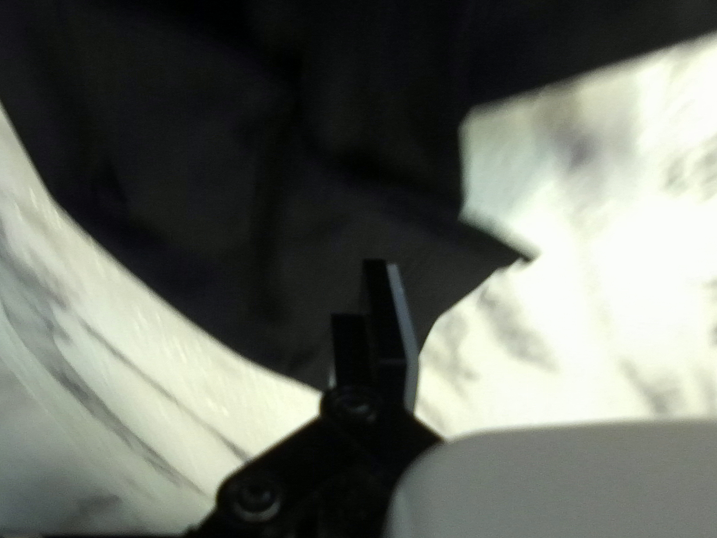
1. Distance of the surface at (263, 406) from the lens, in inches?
11.4
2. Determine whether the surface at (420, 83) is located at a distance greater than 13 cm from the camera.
yes
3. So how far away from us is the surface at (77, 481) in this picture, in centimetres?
36.1
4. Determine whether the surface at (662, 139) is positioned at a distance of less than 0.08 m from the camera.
no
